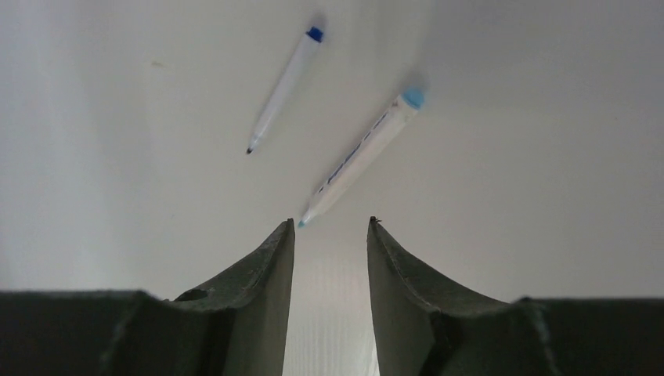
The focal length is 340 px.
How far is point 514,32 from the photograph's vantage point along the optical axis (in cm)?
15.3

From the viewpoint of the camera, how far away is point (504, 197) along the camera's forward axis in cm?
17.8

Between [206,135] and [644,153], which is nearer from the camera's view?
[644,153]

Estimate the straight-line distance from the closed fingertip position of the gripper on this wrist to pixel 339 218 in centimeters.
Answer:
6.6

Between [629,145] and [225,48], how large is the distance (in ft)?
0.715

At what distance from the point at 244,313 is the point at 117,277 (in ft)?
1.064

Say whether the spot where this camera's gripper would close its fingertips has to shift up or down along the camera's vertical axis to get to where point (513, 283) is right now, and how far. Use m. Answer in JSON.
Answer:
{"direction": "down", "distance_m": 0.037}

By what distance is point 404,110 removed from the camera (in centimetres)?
17.9

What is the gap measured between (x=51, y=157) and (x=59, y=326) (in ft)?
1.129

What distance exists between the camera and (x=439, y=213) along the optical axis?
192mm

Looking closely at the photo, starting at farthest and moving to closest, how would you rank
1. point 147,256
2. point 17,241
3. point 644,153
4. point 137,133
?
1. point 17,241
2. point 147,256
3. point 137,133
4. point 644,153

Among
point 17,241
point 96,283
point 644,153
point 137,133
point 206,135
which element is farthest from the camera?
point 17,241

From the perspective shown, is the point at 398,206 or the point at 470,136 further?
the point at 398,206

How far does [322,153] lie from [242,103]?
0.061 metres

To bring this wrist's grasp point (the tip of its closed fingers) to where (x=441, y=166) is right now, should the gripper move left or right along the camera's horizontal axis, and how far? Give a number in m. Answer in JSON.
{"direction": "right", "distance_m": 0.059}

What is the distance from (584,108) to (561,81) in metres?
0.017

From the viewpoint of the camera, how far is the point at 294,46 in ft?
0.621

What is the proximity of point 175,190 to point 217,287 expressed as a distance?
0.664 ft

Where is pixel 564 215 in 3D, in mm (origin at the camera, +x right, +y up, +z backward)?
(117, -14, -171)

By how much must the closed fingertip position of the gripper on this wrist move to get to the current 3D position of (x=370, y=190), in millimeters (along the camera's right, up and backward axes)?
(23, 15, -53)

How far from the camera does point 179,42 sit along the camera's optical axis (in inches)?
8.39

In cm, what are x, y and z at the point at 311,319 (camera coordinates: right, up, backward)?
(-1.8, -9.8, -25.1)

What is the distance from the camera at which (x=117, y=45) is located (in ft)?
0.754

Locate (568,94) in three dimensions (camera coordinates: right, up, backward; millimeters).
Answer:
(107, 43, -154)

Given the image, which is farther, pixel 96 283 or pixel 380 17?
pixel 96 283

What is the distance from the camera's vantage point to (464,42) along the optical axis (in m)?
0.161

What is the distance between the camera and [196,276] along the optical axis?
27.9cm
